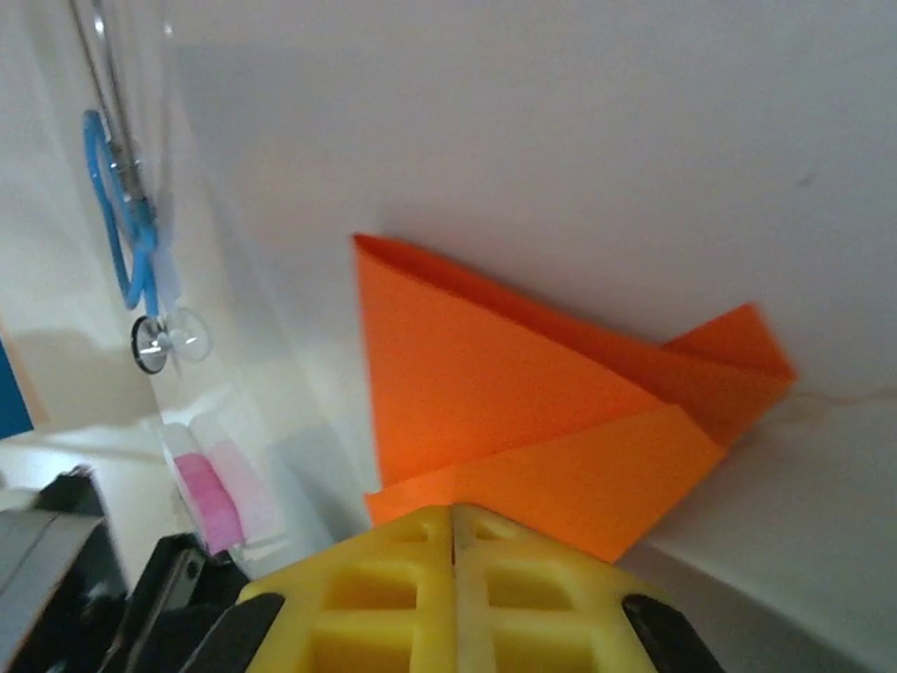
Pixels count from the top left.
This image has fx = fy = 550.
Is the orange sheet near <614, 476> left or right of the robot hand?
Easy: right.
